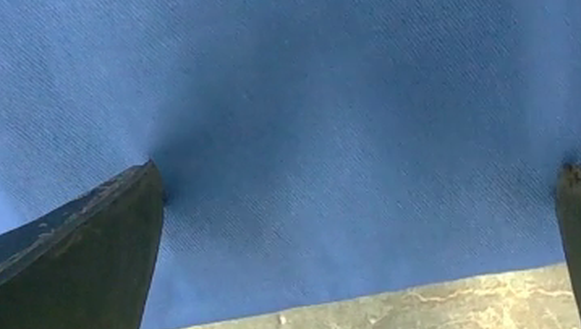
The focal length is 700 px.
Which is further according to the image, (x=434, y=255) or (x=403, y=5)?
(x=434, y=255)

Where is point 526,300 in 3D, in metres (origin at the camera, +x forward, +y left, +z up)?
(0.181, -0.062, -0.035)

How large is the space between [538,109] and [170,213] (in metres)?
0.092

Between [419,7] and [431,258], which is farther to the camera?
[431,258]

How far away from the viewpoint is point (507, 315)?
0.183 m

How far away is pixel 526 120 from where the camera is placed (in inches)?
6.17

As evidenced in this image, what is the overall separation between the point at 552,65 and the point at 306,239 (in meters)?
0.073

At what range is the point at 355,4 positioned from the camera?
15.0 centimetres

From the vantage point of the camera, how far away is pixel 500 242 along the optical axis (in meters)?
0.173

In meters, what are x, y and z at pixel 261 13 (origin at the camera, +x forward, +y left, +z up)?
(0.153, 0.006, 0.033)

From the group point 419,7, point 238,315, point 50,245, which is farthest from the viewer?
point 238,315

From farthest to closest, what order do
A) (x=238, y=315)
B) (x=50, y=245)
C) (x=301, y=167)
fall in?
1. (x=238, y=315)
2. (x=301, y=167)
3. (x=50, y=245)

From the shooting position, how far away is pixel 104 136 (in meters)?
0.169

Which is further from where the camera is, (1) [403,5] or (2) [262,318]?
(2) [262,318]

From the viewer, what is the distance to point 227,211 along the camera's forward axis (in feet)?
0.578

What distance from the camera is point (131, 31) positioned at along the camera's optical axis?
0.158 m

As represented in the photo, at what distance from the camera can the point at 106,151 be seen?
170 millimetres

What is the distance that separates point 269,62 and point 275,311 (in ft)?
0.235

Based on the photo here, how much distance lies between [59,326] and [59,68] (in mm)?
76

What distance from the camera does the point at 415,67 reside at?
0.154 m

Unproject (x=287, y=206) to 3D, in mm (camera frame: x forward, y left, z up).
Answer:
(174, 0, -10)

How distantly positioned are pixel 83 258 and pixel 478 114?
0.298 feet

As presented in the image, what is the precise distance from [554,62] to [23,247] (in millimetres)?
112
